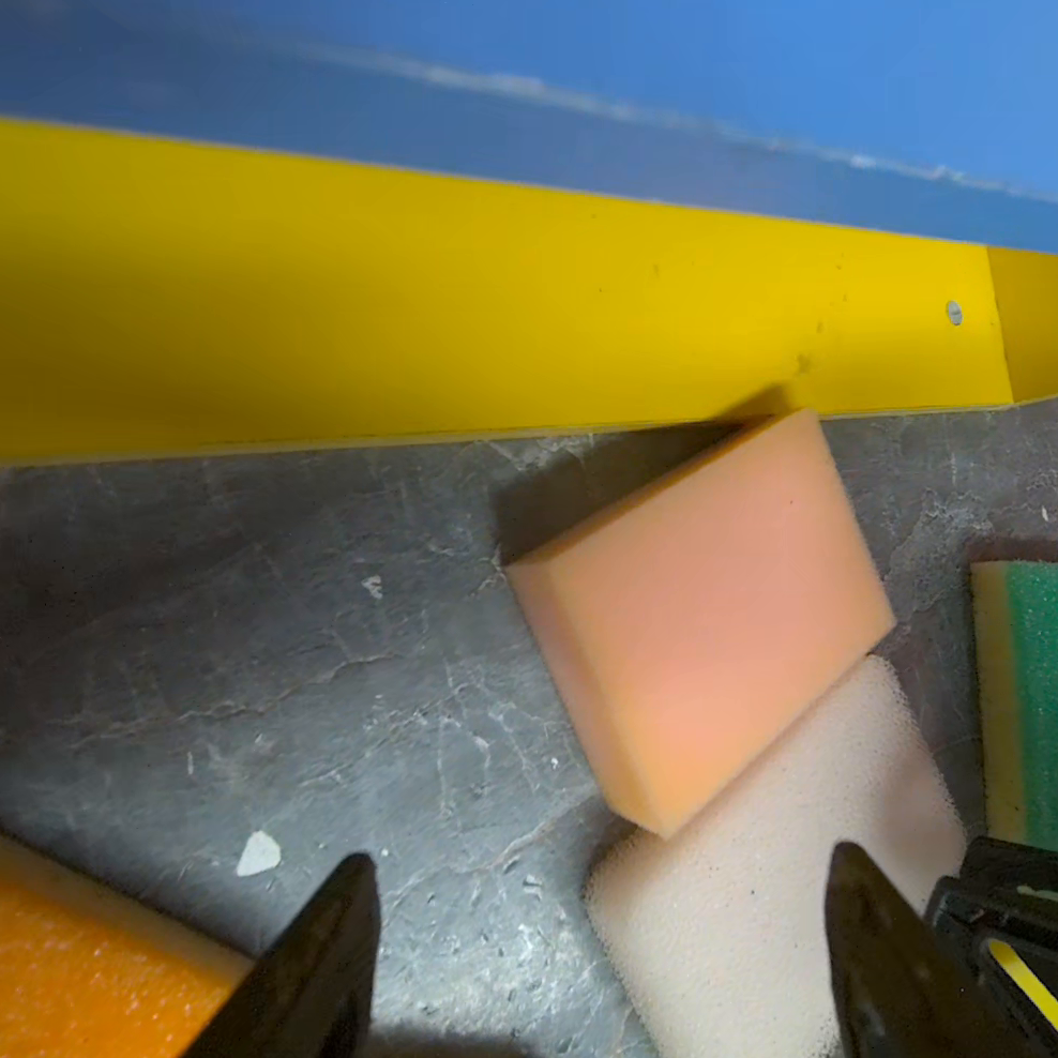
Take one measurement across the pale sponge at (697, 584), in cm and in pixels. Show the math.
Real size ≈ 7.4 cm
Edges: (644, 489), (780, 732)
Size in pixels = √((780 − 644)² + (732 − 489)²) = 278 px
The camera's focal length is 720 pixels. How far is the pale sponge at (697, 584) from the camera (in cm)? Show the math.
Depth = focal length × real size ÷ size in pixels = 720 × 7.4 ÷ 278 = 19.2 cm
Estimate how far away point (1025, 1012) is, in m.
0.181
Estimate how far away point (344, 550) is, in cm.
17.8
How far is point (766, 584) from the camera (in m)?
0.204
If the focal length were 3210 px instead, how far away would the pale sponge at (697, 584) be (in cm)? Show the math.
Depth = focal length × real size ÷ size in pixels = 3210 × 7.4 ÷ 278 = 85.4 cm
